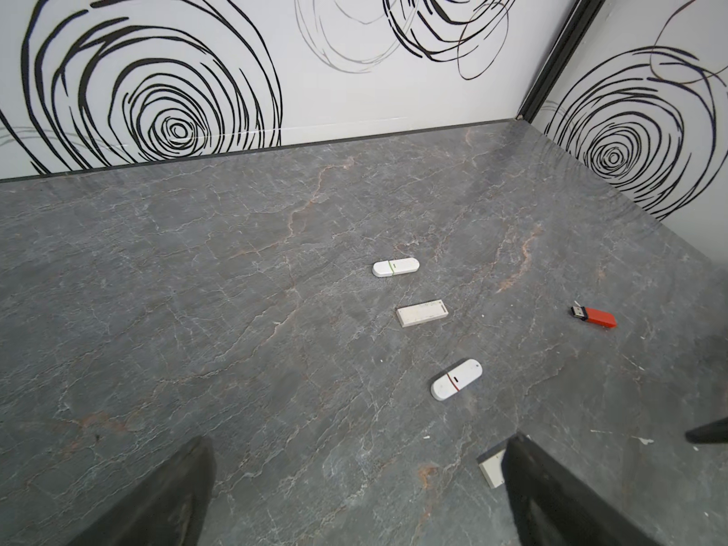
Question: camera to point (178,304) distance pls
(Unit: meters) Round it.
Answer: 0.29 m

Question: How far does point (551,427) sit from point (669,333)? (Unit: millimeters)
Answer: 249 mm

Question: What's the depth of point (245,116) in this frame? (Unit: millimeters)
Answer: 452 mm

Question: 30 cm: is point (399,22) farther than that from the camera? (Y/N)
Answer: Y

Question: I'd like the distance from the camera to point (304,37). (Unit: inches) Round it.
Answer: 17 in

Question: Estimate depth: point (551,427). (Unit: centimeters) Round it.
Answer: 29 cm

